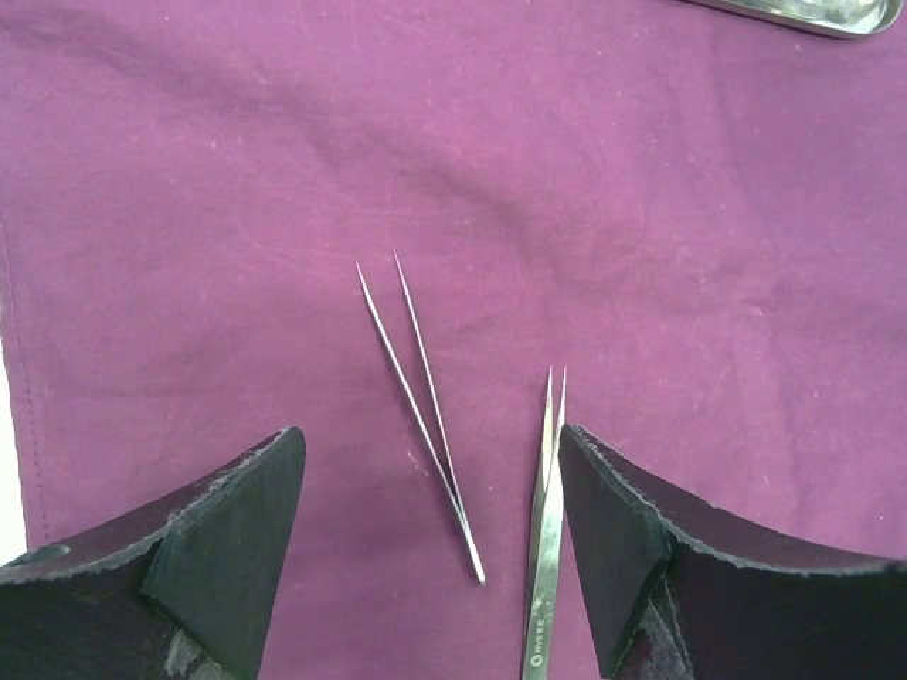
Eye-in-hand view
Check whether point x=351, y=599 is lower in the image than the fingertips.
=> yes
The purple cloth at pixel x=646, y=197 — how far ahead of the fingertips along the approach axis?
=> 13.3 cm
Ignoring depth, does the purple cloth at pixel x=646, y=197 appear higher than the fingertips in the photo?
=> yes
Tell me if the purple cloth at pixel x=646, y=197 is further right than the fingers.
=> yes
